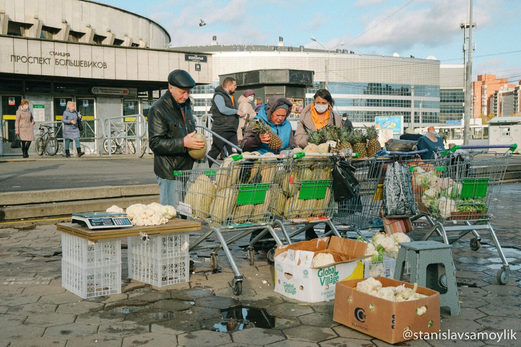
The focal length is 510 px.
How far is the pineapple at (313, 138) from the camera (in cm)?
593.4
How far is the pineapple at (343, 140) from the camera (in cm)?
578.1
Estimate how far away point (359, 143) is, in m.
5.879
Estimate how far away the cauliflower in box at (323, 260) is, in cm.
446.9
